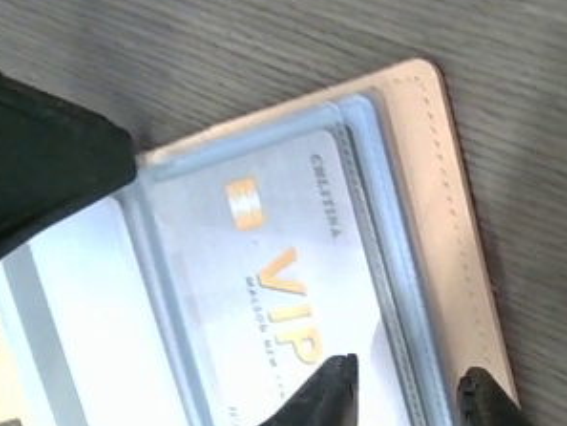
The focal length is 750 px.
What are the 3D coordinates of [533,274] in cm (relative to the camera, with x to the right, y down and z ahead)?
(5.2, 1.2, 14.9)

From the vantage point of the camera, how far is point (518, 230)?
0.491 ft

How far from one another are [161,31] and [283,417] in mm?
116

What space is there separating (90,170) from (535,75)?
104 millimetres

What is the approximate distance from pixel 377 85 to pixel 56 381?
133 millimetres

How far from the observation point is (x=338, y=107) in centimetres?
16.1

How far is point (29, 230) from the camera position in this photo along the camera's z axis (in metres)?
0.179

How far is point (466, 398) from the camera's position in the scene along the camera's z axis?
0.387ft

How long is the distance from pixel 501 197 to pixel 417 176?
0.060 ft

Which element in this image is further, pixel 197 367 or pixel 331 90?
pixel 197 367

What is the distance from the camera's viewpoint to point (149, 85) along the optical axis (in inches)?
7.87

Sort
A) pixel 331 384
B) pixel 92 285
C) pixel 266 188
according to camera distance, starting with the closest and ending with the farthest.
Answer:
pixel 331 384, pixel 266 188, pixel 92 285

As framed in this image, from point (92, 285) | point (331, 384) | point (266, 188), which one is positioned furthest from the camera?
point (92, 285)

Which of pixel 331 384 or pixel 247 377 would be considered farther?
pixel 247 377

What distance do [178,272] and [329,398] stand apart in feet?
0.266

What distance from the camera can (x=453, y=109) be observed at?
15.5cm

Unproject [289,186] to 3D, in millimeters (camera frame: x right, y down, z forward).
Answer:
(2, -6, 170)

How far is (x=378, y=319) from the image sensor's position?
0.161 m

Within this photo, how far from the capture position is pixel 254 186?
0.175 m

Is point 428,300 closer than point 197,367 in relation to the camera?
Yes

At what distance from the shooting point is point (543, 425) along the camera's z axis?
151mm

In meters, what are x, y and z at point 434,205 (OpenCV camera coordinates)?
(0.032, -0.002, 0.156)

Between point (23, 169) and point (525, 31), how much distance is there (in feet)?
0.363
